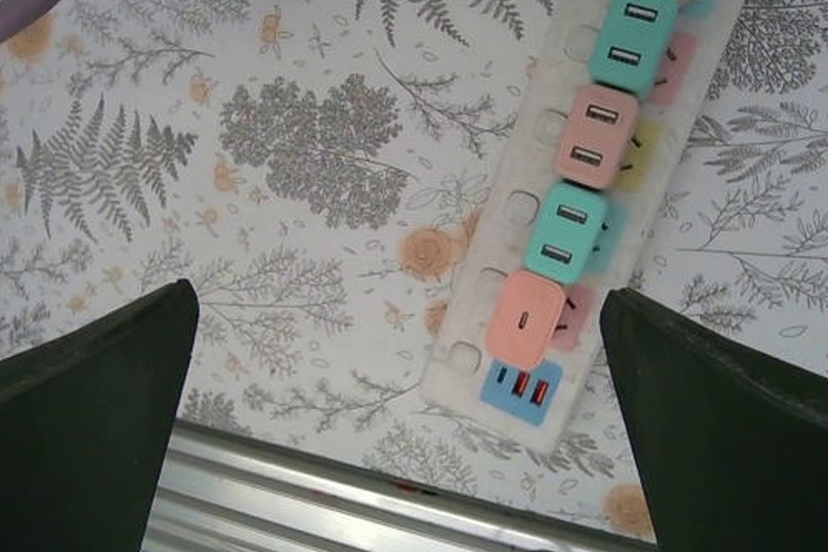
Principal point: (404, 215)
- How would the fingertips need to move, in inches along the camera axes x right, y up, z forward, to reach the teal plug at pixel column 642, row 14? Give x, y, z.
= (3.8, 3.9, 4.4)
